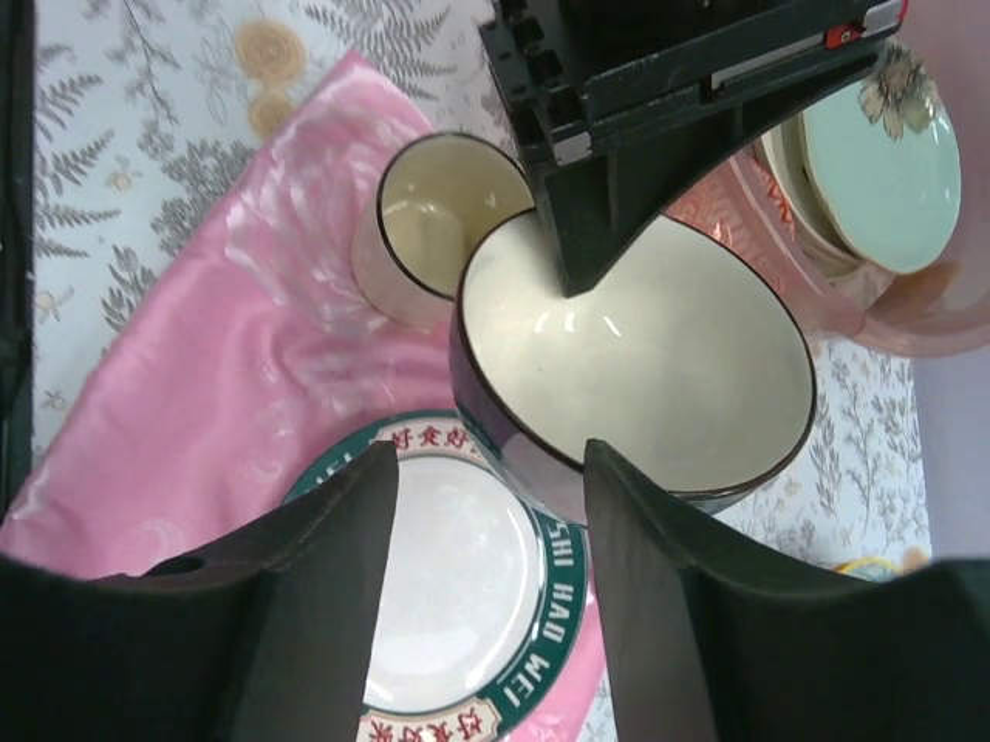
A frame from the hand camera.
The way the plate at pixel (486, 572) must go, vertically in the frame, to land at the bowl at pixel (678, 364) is up.
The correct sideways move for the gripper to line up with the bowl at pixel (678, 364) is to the right.
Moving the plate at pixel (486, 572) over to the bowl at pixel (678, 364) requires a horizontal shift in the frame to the right.
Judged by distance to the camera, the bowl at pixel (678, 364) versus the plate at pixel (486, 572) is closer.
